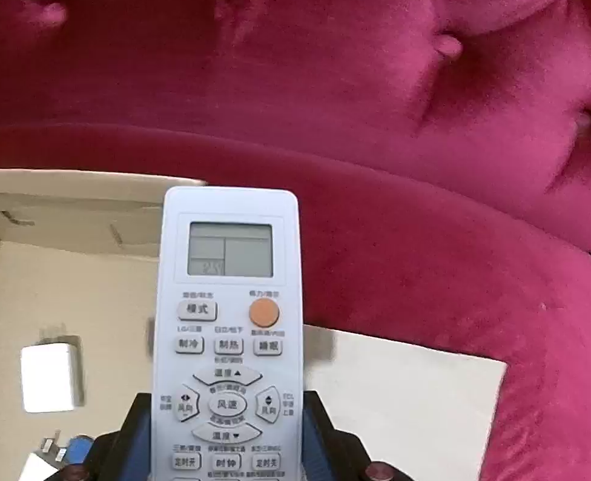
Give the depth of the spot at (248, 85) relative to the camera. 31.5 centimetres.
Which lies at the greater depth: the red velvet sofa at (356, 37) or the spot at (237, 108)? The spot at (237, 108).
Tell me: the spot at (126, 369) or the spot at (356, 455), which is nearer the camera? The spot at (356, 455).
